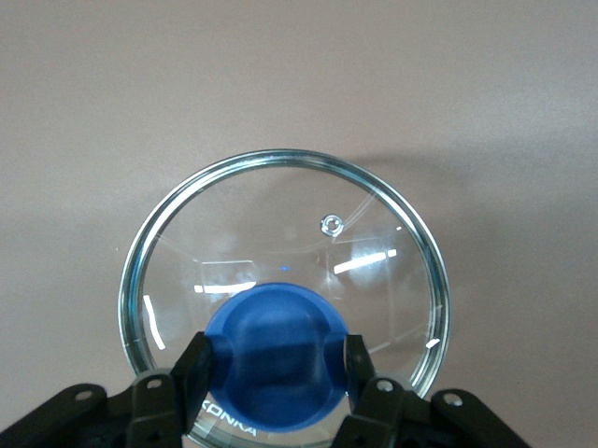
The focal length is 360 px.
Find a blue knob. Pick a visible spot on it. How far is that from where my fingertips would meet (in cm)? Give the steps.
Where the fingertips would meet: pixel (279, 364), depth ≈ 16.4 cm
Blue knob: pixel (277, 351), depth ≈ 14.2 cm
Ahead = object depth − fingertip depth = 14.2 − 16.4 = -2.2 cm
Right of the fingertips ≈ 0.1 cm
Down from the fingertips ≈ -1.4 cm
Distance = √(ahead² + right² + down²) = √((-2.2)² + 0.1² + (-1.4)²) = 2.6 cm
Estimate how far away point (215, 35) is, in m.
0.304
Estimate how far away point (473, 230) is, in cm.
31.0
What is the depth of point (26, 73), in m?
0.316
